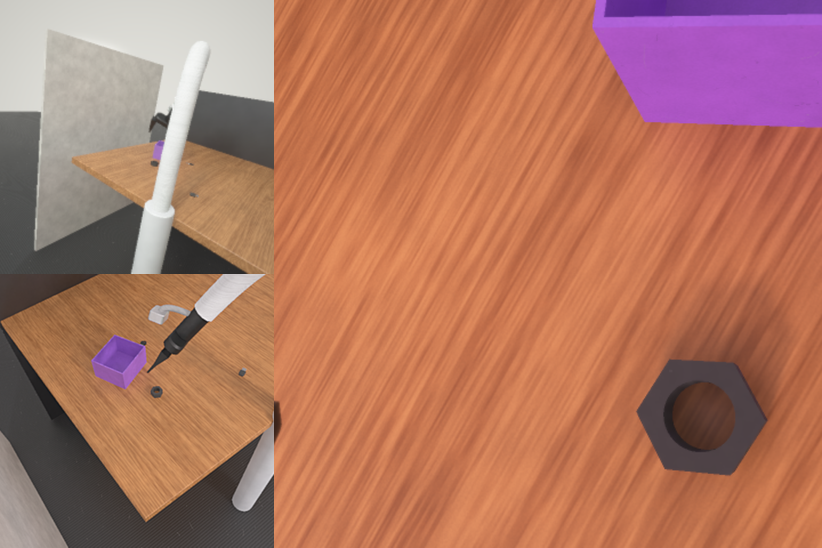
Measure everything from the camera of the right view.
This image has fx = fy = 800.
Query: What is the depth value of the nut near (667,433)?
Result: 23.6 cm
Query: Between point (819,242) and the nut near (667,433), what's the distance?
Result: 7.5 cm
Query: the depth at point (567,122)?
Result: 28.0 cm
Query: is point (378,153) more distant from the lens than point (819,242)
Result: yep
